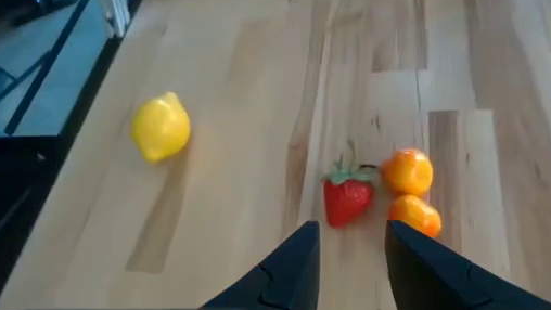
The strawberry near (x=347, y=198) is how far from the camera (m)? about 0.215 m
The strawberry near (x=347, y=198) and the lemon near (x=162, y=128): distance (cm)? about 15.3 cm
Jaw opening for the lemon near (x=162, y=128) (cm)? about 4.5 cm
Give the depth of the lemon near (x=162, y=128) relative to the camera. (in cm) about 26.4 cm
